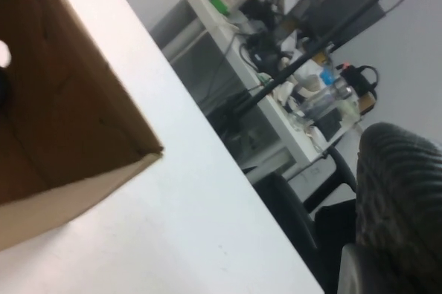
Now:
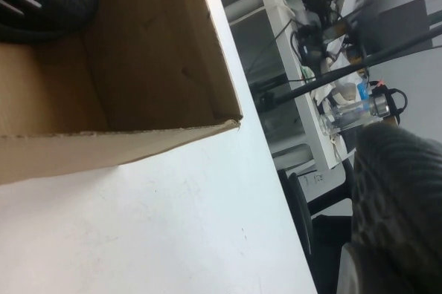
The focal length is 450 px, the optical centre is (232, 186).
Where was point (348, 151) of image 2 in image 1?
[328, 140]
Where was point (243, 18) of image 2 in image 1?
[189, 46]
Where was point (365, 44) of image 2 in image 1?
[320, 33]
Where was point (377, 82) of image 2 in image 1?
[343, 65]
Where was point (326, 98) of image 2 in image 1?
[290, 96]
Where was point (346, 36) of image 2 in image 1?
[298, 31]
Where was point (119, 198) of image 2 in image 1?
[75, 253]
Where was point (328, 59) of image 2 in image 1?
[284, 59]
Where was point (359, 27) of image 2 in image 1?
[308, 19]
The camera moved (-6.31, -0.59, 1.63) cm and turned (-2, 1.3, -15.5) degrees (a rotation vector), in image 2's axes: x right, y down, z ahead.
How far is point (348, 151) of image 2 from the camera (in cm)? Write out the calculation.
Match in image 1: (328, 140)
Lens distortion: small
With the camera's turn undone = (328, 140) rotated by (2, -1.3, 15.5) degrees = (329, 150)
Parallax in x = 329 - 348 = -19 px
Pixels from centre = 329 - 232 = 97 px
Depth = (focal length × move right - pixels from centre × move ahead) / parallax = (450 × (-6.31) - 97 × 1.63) / (-19) = (-2839.5 - 158.11) / (-19) = -2997.61 / (-19) = 157.8 cm
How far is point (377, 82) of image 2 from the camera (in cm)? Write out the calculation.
Match in image 1: (343, 65)
Lens distortion: small
With the camera's turn undone = (343, 65) rotated by (2, -1.3, 15.5) degrees = (364, 82)
Parallax in x = 364 - 377 = -13 px
Pixels from centre = 364 - 232 = 132 px
Depth = (focal length × move right - pixels from centre × move ahead) / parallax = (450 × (-6.31) - 132 × 1.63) / (-13) = (-2839.5 - 215.16) / (-13) = -3054.66 / (-13) = 235.0 cm
